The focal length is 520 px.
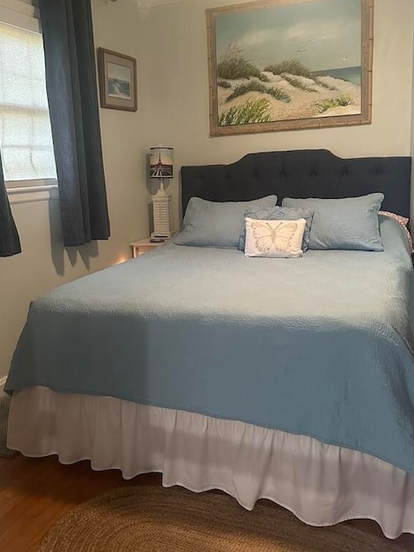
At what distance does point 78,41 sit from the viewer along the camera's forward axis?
3073 mm

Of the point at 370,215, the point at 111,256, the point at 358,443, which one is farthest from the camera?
the point at 111,256

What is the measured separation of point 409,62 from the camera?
343cm

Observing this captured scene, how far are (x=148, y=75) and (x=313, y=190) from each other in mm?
1625

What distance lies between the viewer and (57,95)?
290 centimetres

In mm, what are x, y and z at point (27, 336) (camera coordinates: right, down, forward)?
(-757, 252, 2186)

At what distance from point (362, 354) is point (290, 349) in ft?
0.77

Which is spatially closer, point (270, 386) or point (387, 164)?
point (270, 386)

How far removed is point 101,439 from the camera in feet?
7.06

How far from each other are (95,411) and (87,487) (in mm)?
295

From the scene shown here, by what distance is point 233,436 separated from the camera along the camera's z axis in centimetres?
195

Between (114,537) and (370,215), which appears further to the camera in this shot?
(370,215)

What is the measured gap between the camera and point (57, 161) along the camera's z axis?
9.73 ft

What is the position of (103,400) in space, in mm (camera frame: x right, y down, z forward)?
(-418, 498, 2120)

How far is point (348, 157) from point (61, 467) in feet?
8.92

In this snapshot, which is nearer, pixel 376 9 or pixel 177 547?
pixel 177 547

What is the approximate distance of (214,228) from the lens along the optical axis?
11.0 ft

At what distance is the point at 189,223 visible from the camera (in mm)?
3513

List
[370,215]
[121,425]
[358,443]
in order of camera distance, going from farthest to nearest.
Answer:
[370,215] > [121,425] > [358,443]

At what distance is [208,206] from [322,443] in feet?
6.69

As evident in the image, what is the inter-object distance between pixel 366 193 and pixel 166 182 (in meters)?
1.56

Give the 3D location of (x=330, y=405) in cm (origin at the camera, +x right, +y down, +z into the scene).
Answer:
(41, 43, 179)

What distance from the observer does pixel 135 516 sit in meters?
1.95
